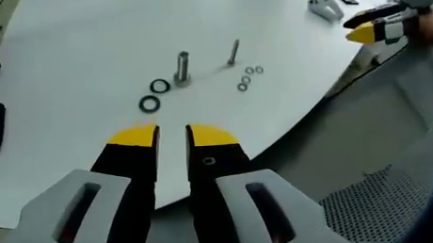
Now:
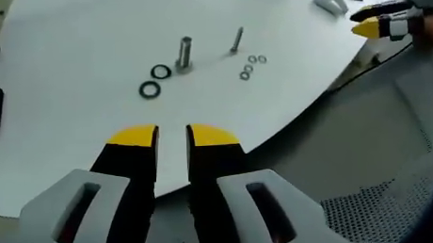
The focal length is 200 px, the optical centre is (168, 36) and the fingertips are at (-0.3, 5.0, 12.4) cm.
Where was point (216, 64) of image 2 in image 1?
[214, 76]
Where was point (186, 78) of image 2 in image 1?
[185, 91]
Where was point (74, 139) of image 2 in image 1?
[76, 153]
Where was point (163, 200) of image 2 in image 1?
[165, 210]
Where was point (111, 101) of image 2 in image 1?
[111, 115]
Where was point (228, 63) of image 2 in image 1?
[225, 75]
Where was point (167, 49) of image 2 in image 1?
[165, 63]
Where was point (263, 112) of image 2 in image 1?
[261, 122]
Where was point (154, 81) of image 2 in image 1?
[153, 95]
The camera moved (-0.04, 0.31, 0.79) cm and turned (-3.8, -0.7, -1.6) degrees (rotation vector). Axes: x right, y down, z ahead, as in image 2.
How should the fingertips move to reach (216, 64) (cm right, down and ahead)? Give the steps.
In image 1: (214, 76)
Lens distortion: small
With the camera's turn undone = (214, 76) rotated by (3.8, 0.7, 1.6) degrees = (215, 64)
Disparity in x = 215 - 216 = -1 px, too small to triangulate
Estimated depth ~ 36.3 cm
Right of the camera ~ 9.1 cm
Down from the camera ~ 5.2 cm
Offset = (right, down, depth) - fingertips = (9.1, 5.2, 36.3) - (-0.3, 5.0, 12.4) = (9.4, 0.2, 23.9) cm
Between the fingers? no
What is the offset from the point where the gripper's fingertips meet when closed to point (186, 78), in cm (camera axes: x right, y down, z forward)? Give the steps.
In image 1: (185, 91)
Lens distortion: small
With the camera's turn undone = (185, 91) rotated by (3.8, 0.7, 1.6) degrees = (186, 77)
Disparity in y = 77 - 78 = -1 px, too small to triangulate
Estimated depth ~ 34.0 cm
Right of the camera ~ 3.2 cm
Down from the camera ~ 7.2 cm
Offset = (right, down, depth) - fingertips = (3.2, 7.2, 34.0) - (-0.3, 5.0, 12.4) = (3.5, 2.2, 21.6) cm
Between the fingers? no
